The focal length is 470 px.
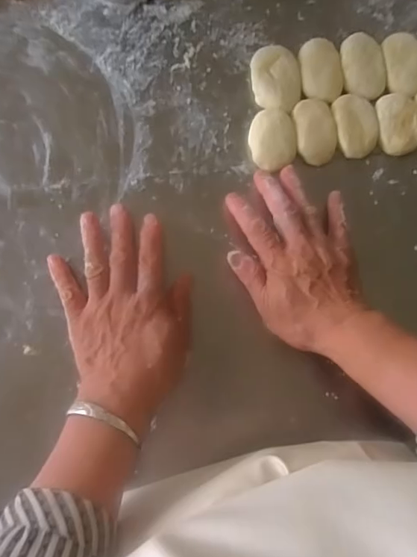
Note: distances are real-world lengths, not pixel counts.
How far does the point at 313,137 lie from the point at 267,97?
0.062 m

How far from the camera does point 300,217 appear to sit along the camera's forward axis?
16.98 inches

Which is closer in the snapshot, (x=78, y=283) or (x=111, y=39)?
(x=78, y=283)

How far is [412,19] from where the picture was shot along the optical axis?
0.505 m

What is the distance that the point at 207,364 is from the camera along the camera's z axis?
19.30 inches

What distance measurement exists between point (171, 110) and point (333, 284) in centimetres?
23.9

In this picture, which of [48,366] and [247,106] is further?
[247,106]

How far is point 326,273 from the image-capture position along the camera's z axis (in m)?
0.406

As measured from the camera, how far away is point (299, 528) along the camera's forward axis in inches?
8.77

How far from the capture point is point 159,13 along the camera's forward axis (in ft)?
1.617

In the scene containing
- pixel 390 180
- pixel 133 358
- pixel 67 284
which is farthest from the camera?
pixel 390 180

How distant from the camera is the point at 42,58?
0.478 m

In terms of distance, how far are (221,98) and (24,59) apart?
19.7 cm

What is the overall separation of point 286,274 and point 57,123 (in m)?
0.269

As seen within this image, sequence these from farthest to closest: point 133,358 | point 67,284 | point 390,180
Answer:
point 390,180 > point 67,284 > point 133,358

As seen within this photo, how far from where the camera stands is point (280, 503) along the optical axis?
0.803 feet

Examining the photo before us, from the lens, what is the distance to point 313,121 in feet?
1.520

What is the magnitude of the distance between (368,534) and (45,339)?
12.80 inches

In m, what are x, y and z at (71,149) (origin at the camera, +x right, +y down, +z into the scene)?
(-0.133, -0.125, 0.467)

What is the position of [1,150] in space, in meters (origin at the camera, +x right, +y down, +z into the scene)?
(-0.198, -0.123, 0.465)

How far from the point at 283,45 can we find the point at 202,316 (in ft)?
0.948

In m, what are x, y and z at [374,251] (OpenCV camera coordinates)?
(0.167, -0.026, 0.464)
